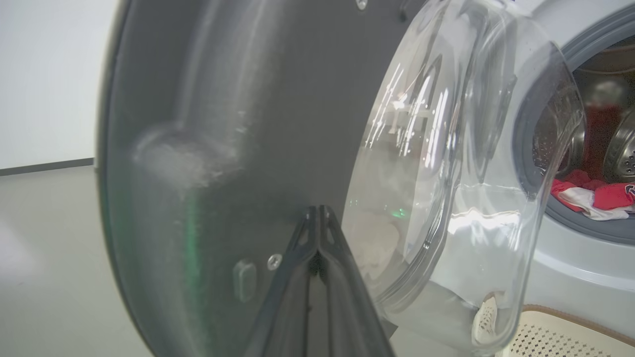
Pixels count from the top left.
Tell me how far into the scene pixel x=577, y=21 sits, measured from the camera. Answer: 10.7 in
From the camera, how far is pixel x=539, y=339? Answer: 16.4 in
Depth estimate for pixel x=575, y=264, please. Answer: 14.8 in
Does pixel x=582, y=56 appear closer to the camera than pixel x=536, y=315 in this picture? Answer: yes
